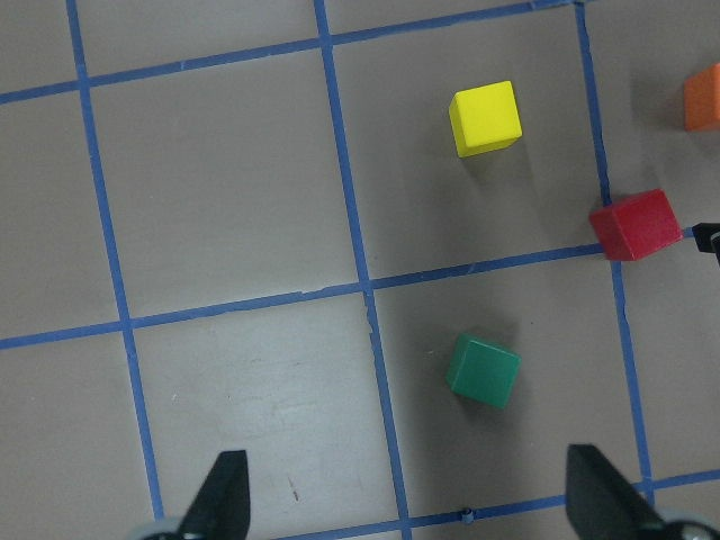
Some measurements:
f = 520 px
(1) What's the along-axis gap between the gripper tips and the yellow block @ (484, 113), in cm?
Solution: Looks like 31.2cm.
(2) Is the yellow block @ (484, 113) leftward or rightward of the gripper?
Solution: I'd say right.
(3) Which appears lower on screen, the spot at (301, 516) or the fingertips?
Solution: In the shot, the spot at (301, 516) appears lower than the fingertips.
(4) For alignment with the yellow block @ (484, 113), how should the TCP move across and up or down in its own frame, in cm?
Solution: You'd move 9.0cm right and 16.1cm up.
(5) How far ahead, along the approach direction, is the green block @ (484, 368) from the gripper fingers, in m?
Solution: I'd say 0.291m.
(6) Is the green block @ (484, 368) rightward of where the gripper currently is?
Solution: Yes.
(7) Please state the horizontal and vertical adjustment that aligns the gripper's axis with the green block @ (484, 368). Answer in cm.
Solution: It's 9.1cm right and 6.0cm down.
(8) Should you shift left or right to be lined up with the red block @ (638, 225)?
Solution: From what I can see, right.
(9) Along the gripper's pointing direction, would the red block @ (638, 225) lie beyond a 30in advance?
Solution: No.
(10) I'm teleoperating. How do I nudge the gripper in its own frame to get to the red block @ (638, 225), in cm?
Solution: You'd move 22.3cm right, 6.4cm up and 30.2cm forward.
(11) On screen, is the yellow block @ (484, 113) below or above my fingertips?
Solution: In the picture, the yellow block @ (484, 113) is above the fingertips.
